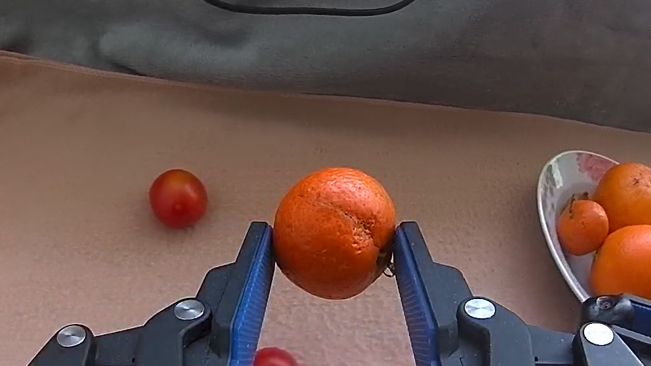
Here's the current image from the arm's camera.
Prompt: How wide must the gripper open to fit around the orange?
A: 3 cm
B: 7 cm
C: 14 cm
D: 29 cm
Response: A: 3 cm

